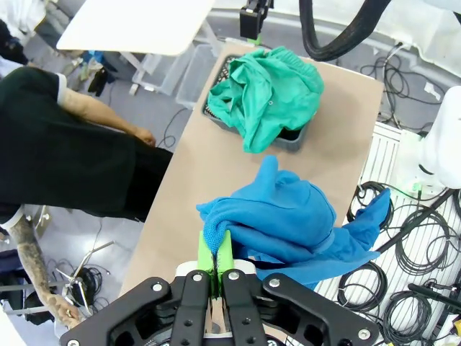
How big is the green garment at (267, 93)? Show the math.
Real span ~ 22.7 cm
Endpoints: (237, 58), (297, 129)
Span in the image = sqrt((297 - 237)**2 + (129 - 58)**2) = 93 px
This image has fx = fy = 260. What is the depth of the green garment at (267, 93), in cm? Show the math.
Depth = focal length * real span / span in the image = 260 * 22.7 / 93 = 63.5 cm
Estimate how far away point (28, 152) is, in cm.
54.7
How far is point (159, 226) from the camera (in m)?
0.859
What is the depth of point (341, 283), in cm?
76.7
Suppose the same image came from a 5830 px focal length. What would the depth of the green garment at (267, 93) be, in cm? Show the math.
Depth = focal length * real span / span in the image = 5830 * 22.7 / 93 = 1423.0 cm
